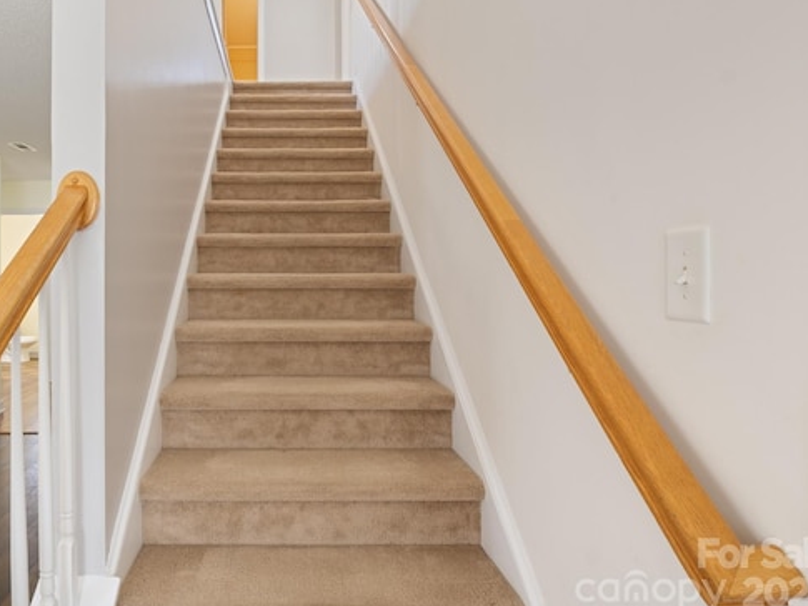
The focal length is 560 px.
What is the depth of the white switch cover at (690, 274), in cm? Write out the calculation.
Edge pixels: (687, 228), (687, 321)
Actual size ≈ 12.6 cm
Size in pixels = 321 − 228 = 93 px
Depth = focal length × actual size ÷ size in pixels = 560 × 12.6 ÷ 93 = 75.9 cm
